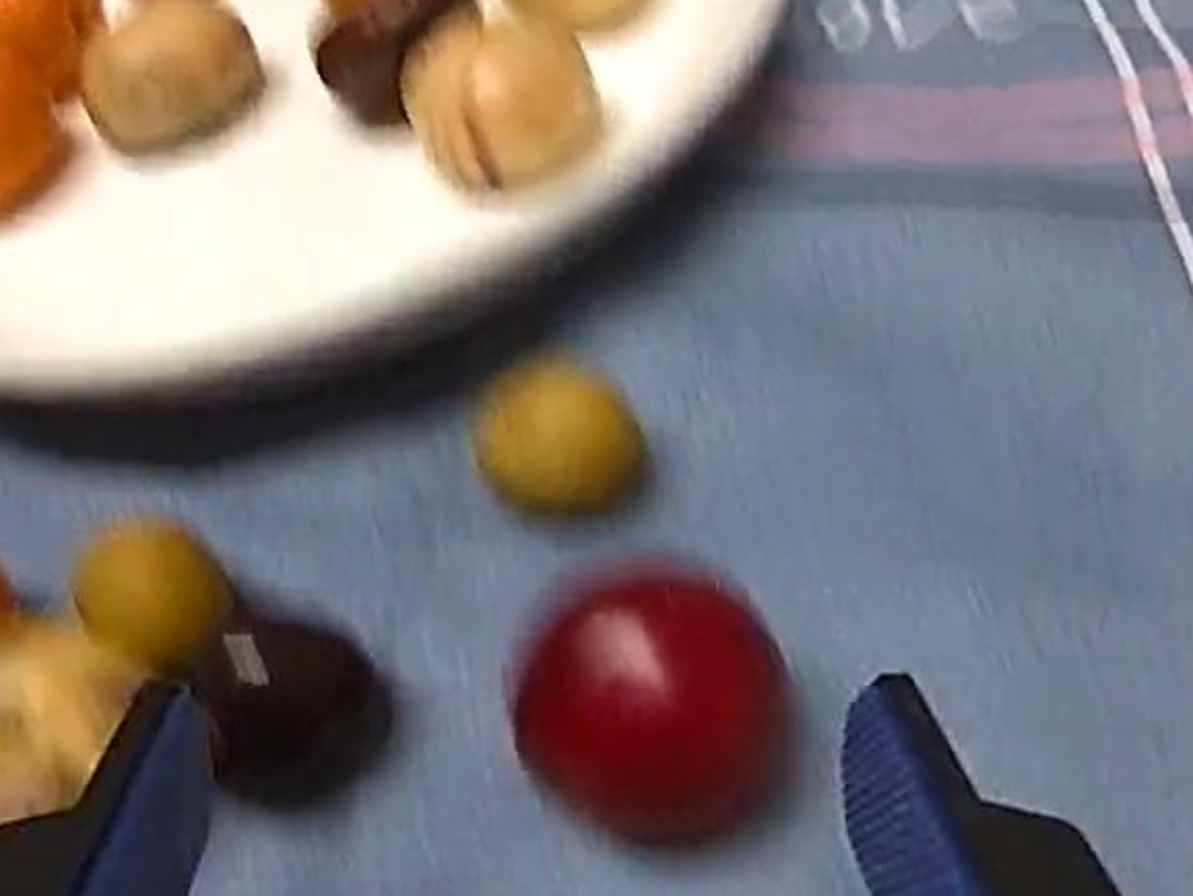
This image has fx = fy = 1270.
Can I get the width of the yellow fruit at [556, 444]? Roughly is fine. approx. 3cm
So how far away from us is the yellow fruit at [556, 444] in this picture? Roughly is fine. approx. 20cm
